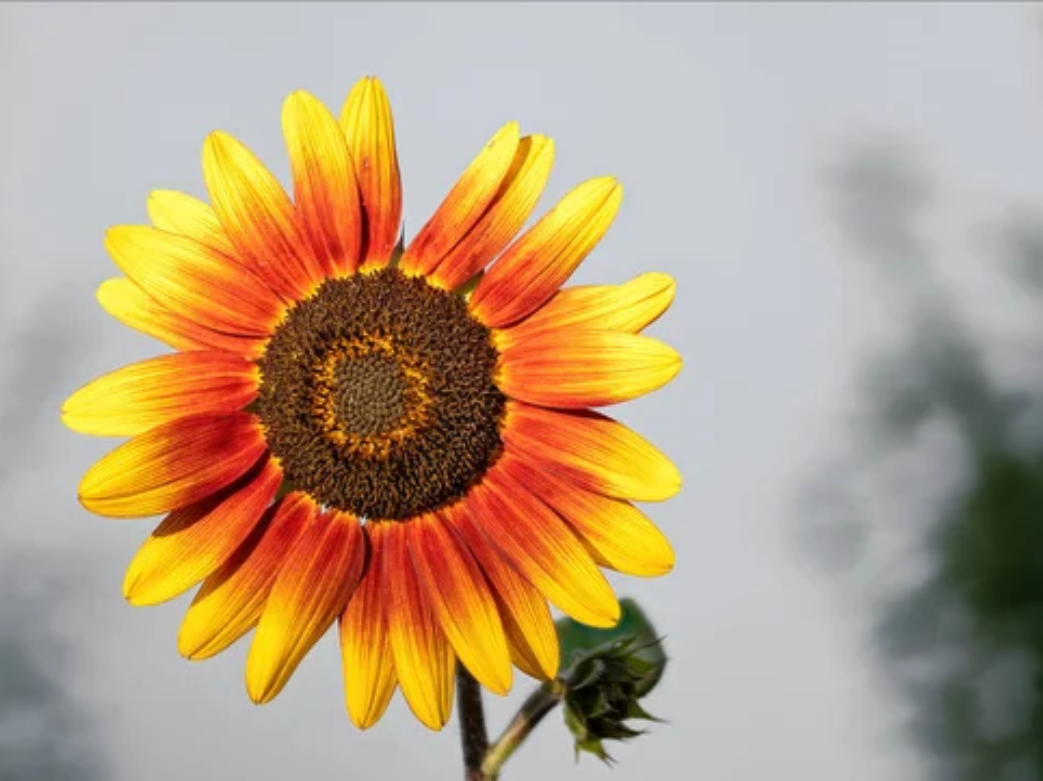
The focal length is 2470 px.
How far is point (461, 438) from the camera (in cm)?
49.8
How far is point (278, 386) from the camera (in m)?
0.502
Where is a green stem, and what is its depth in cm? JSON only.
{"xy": [520, 727], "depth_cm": 51.9}
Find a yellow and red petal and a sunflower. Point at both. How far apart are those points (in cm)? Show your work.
Yellow and red petal: at (416, 637), depth ≈ 49.4 cm
Sunflower: at (381, 409), depth ≈ 49.6 cm
Offset in the image plane ≈ 4.6 cm
Depth offset = 49.6 - 49.4 = 0.2 cm
Total distance = sqrt(offset in the image plane^2 + depth offset^2) = sqrt(4.6^2 + 0.2^2) = 4.6 cm
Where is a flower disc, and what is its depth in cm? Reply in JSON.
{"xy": [381, 396], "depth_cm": 49.7}
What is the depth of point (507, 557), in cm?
50.0
